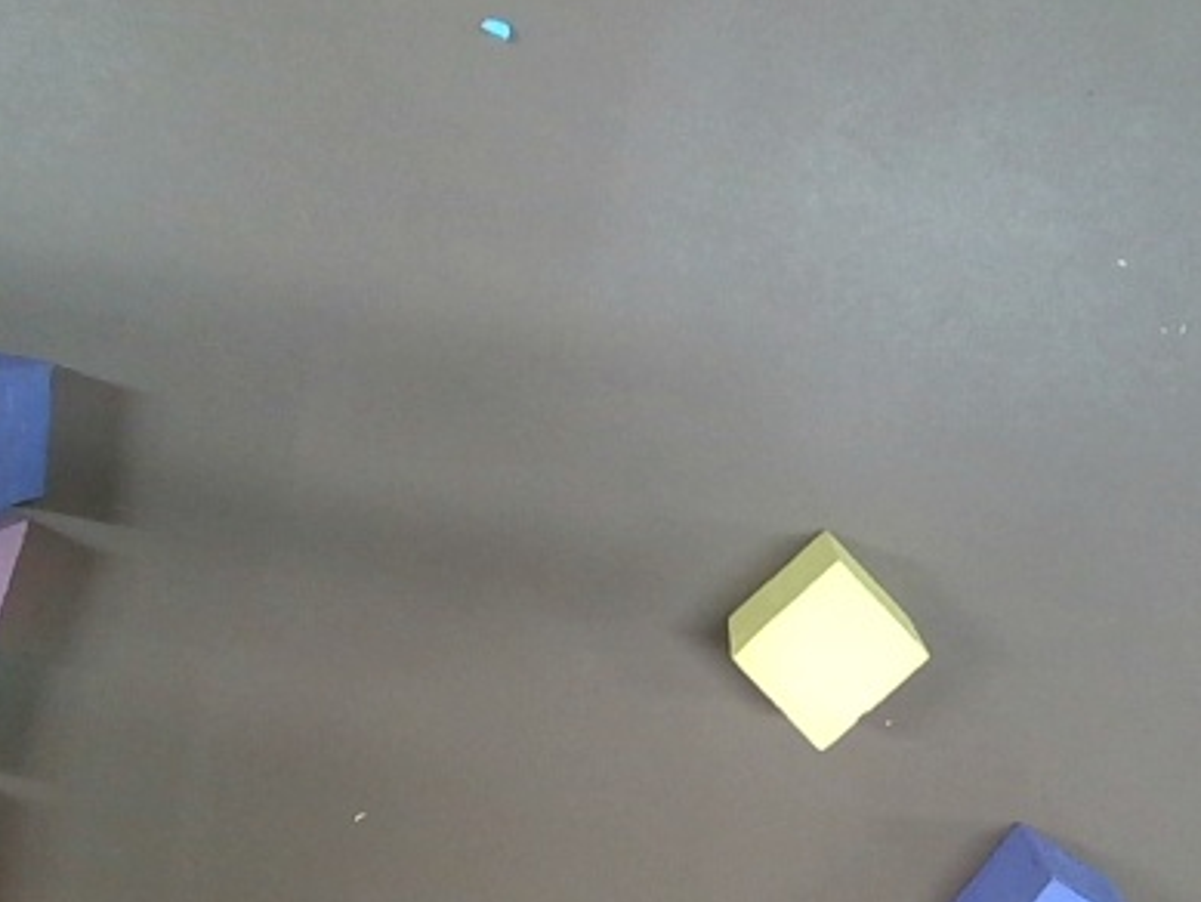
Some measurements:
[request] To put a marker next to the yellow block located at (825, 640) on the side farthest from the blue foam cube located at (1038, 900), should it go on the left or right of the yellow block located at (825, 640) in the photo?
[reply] left
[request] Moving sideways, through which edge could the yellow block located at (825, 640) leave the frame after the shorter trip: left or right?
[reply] right
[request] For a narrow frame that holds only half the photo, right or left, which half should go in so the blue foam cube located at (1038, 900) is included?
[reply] right
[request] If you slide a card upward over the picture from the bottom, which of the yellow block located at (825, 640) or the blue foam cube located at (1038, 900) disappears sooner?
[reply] the blue foam cube
